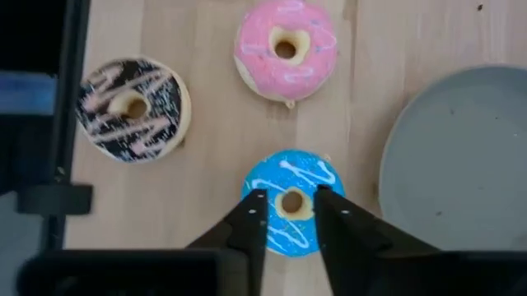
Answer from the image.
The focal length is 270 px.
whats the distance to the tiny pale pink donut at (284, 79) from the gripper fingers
11.6cm.
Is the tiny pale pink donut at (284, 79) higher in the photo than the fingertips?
Yes.
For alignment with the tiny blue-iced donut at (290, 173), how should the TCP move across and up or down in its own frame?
Right 0.9cm, then down 3.4cm.
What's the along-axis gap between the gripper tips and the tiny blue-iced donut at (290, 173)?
9.0cm.
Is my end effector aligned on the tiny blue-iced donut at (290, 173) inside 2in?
Yes.
